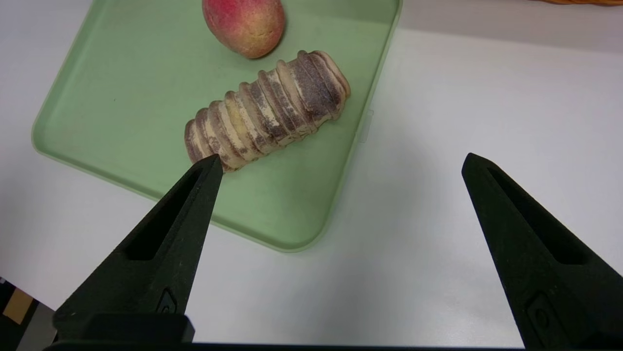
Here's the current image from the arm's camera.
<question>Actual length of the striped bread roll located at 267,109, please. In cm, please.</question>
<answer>14.8</answer>
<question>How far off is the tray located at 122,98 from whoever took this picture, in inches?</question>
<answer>14.1</answer>
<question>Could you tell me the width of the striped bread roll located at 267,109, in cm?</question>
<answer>6.2</answer>
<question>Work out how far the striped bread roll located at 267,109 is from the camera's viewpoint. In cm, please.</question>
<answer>25.7</answer>
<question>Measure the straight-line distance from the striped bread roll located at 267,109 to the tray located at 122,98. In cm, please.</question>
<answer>21.1</answer>
